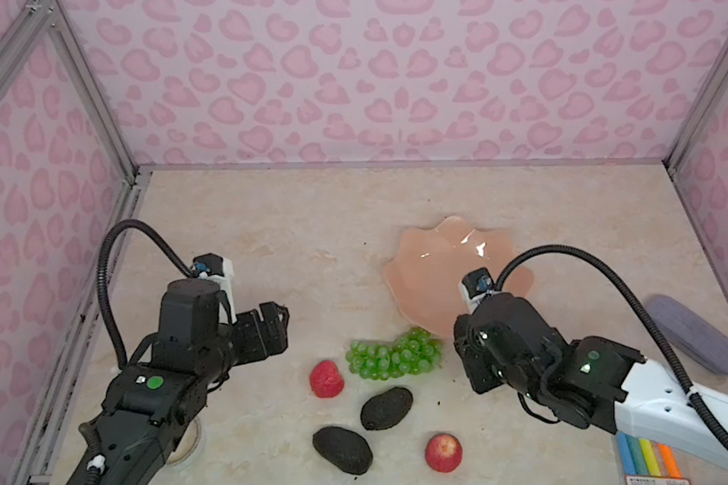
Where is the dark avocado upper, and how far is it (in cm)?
(383, 410), 84.9 cm
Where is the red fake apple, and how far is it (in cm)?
(443, 452), 81.2 cm
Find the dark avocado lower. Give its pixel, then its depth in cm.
(347, 451), 80.7 cm
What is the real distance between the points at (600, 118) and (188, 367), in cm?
95.3
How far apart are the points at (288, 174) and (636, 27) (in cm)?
72.9
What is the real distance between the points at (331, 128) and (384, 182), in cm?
15.9
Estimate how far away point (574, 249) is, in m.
0.652
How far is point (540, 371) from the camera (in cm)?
59.6
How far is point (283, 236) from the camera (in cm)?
112.1
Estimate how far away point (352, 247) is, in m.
1.098
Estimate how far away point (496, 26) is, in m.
1.028
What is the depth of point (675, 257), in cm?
107.6
